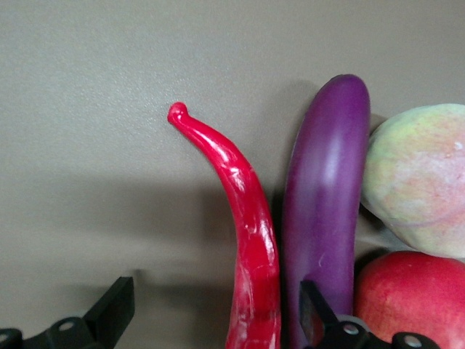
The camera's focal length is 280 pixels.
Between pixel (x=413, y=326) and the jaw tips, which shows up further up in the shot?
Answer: the jaw tips
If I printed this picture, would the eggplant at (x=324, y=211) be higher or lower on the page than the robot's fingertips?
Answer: higher
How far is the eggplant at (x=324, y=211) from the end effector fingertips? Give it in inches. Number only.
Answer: 3.0
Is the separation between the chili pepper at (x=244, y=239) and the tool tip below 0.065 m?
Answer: yes
